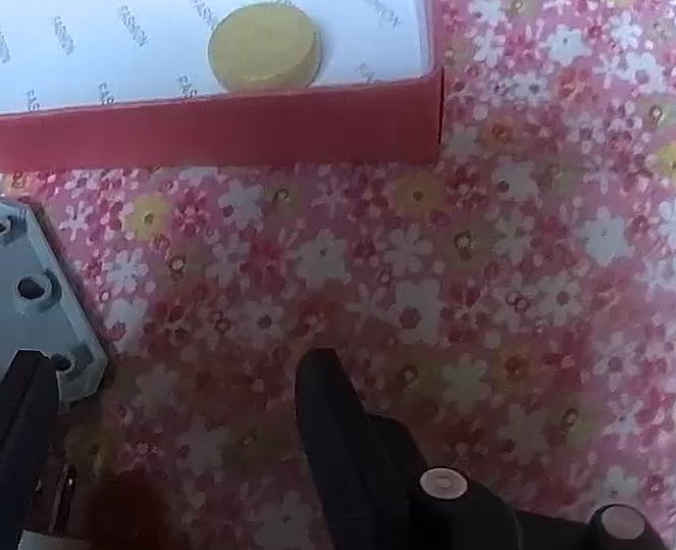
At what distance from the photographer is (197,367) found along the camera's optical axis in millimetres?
142

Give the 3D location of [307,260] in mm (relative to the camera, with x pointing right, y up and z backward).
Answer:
(-7, 3, -150)

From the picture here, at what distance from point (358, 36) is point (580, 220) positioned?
0.274 feet

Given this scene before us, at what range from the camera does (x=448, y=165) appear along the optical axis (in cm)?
15.7

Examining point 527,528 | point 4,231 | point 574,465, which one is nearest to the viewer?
point 527,528

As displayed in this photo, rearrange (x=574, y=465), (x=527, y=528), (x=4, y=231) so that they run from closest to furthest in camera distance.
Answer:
1. (x=527, y=528)
2. (x=574, y=465)
3. (x=4, y=231)

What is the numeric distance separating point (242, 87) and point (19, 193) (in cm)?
7.3

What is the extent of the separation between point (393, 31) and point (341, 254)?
7.3 centimetres

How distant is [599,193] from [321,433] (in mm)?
94

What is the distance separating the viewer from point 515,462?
12.5cm

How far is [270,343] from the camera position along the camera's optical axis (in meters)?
0.143

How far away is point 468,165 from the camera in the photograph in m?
0.156

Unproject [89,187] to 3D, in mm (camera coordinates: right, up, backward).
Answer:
(-69, 24, -164)

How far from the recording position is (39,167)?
165 mm

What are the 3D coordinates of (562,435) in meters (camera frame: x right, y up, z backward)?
(0.049, -0.034, -0.126)

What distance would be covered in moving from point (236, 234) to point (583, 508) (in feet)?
0.343

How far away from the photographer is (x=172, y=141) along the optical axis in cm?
15.0

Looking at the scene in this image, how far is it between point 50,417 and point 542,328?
4.08 inches

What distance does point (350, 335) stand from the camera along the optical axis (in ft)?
0.464

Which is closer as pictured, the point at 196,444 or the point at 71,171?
the point at 196,444

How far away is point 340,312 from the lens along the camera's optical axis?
14.4 centimetres

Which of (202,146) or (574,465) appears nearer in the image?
(574,465)

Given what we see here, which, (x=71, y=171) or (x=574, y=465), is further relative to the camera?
(x=71, y=171)
